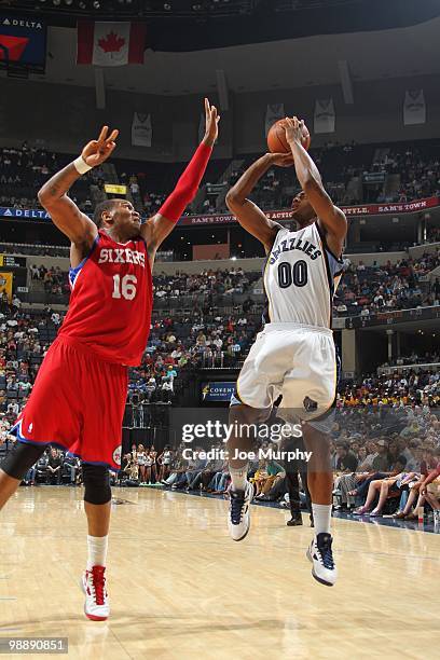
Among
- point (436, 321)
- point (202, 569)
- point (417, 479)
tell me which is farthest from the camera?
point (436, 321)

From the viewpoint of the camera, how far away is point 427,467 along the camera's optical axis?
10125mm

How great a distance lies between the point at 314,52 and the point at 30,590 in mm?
33529

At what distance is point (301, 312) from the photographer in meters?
4.38

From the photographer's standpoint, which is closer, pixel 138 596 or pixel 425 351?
pixel 138 596

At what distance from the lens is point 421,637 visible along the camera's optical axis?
3.56 m

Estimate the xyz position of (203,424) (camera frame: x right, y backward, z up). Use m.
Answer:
(-0.40, -18.34, -2.27)

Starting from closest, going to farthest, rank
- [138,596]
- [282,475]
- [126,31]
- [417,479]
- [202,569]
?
[138,596]
[202,569]
[417,479]
[282,475]
[126,31]

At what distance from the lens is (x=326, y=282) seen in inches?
174

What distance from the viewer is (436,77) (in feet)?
121

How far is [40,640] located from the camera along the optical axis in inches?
128

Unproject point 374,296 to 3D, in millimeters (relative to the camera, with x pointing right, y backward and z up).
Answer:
(5773, -28469, 1267)

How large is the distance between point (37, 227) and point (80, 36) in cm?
909

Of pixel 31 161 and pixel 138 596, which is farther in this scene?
pixel 31 161

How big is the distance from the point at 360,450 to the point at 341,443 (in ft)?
1.55

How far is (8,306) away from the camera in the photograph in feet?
95.8

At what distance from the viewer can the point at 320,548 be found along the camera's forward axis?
13.8 ft

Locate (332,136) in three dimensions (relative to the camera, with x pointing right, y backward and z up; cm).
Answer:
(571, -3869, 981)

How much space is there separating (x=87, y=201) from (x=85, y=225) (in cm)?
3269

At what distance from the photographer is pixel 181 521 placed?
10445 millimetres

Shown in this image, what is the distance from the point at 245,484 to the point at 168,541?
369cm

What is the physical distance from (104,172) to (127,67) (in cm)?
526
